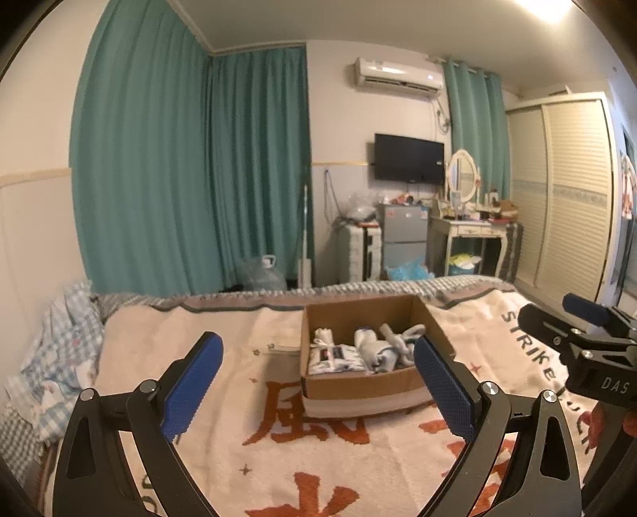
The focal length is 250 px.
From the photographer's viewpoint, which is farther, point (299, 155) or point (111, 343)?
point (299, 155)

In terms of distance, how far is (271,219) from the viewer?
7.190 feet

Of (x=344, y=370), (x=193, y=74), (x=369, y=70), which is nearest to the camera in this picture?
(x=344, y=370)

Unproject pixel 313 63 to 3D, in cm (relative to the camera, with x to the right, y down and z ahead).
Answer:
(-1.8, -193.2, 174.2)

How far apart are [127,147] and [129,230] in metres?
0.417

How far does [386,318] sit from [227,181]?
2040 millimetres

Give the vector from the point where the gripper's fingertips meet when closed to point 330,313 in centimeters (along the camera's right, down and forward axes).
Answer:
(2.8, 5.3, 32.5)

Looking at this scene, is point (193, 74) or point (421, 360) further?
point (193, 74)

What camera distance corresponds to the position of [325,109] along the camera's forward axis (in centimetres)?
190.3

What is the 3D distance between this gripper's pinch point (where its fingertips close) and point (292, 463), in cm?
26.5

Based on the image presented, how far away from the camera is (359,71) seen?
1.646 metres

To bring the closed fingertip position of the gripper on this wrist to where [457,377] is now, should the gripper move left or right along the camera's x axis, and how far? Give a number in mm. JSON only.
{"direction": "right", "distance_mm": 53}

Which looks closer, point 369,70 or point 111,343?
point 111,343

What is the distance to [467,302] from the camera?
56.9 centimetres

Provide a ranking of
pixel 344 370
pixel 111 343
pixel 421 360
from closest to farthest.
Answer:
pixel 421 360 < pixel 344 370 < pixel 111 343

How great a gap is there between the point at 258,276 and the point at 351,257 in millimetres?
724

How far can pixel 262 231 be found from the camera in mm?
2243

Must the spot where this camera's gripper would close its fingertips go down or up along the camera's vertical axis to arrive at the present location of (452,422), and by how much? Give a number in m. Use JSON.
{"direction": "down", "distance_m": 0.022}

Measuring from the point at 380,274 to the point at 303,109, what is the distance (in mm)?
1624

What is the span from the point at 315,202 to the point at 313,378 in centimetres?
201.2

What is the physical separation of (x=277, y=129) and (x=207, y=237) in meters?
1.151

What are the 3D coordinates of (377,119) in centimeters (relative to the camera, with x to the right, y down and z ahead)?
(57.1, -136.8, 192.4)

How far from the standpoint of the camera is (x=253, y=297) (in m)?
0.645

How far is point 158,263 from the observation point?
46.60 inches

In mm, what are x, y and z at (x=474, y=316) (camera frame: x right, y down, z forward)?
(391, 122, 506)

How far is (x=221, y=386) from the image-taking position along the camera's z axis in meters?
0.381

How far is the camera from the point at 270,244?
2276mm
